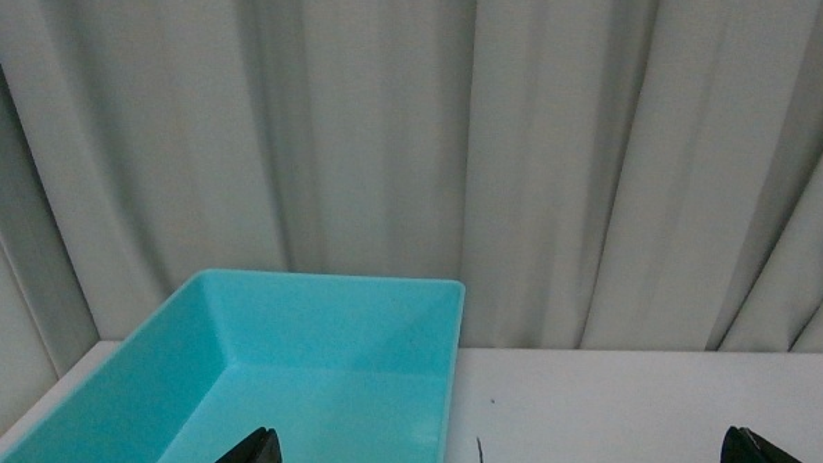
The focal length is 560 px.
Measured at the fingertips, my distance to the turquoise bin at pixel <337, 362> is 440 mm.
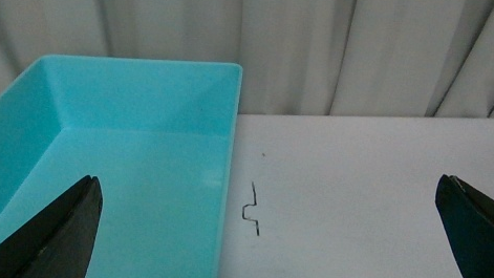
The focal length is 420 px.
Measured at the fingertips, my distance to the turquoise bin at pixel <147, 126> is 440 mm.
